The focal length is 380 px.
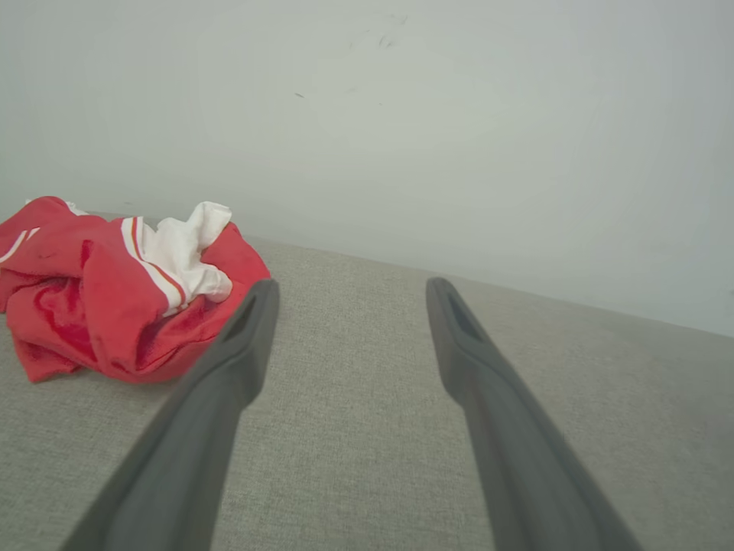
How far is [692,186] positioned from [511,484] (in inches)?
29.69

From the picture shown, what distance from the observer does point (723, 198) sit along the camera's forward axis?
597mm

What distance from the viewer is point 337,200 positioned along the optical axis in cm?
62.2

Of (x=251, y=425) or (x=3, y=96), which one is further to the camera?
(x=3, y=96)

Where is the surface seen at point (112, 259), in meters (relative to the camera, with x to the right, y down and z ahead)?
(-0.175, -0.011, 0.253)

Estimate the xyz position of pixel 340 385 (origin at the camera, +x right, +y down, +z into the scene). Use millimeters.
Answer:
(-21, 83, 287)

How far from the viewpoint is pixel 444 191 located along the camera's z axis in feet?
1.998

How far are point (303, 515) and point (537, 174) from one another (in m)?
0.569

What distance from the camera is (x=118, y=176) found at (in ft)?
2.019

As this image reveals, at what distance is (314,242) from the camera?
2.164ft

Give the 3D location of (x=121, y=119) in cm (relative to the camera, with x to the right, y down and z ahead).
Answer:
(-38.7, -24.6, 56.9)

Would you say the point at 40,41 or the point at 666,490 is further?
the point at 40,41

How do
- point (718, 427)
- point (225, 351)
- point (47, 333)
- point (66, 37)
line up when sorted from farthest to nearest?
point (66, 37), point (718, 427), point (47, 333), point (225, 351)

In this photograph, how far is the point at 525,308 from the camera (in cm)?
45.4

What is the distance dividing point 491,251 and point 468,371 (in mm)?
617

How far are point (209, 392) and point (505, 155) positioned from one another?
59.9 centimetres

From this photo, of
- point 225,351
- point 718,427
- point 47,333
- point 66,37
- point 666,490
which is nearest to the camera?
point 225,351

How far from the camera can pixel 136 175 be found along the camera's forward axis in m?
0.614

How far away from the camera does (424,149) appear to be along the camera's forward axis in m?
0.576

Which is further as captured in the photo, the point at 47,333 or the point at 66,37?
the point at 66,37

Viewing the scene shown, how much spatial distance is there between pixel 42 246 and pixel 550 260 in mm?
690

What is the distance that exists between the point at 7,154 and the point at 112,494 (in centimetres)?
83.3

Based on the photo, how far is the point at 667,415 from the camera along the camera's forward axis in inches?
13.23
